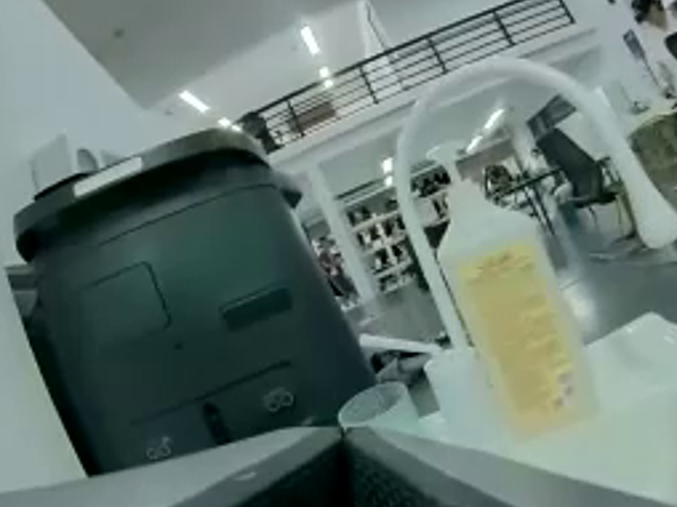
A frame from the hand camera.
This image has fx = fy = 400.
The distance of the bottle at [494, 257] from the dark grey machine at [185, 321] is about 0.522 m.
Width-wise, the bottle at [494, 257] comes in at 0.090 m.
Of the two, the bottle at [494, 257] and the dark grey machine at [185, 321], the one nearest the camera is the bottle.
